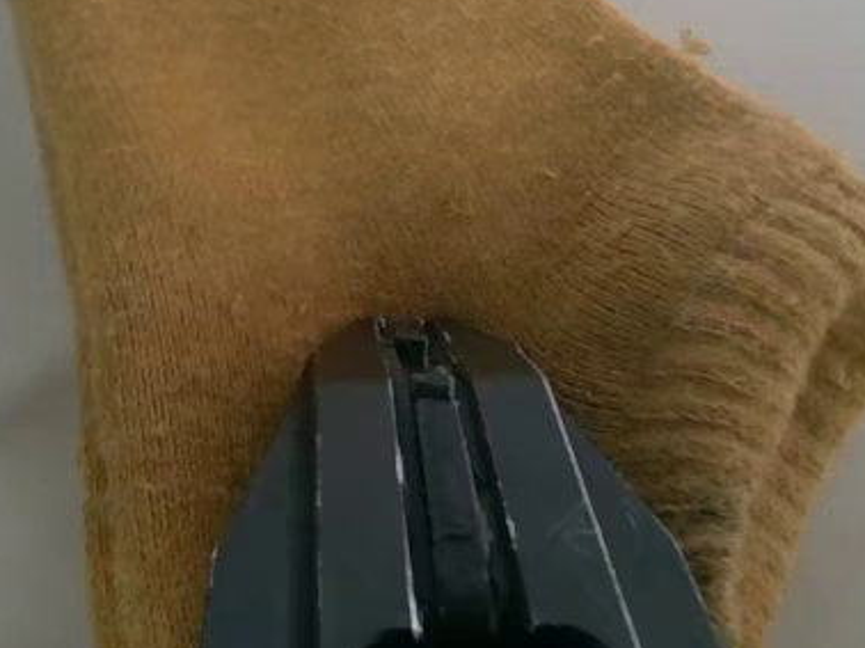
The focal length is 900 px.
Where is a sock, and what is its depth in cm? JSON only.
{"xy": [335, 97], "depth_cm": 10.8}
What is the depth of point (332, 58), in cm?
11.0
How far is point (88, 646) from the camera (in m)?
0.090
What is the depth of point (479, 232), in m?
0.099
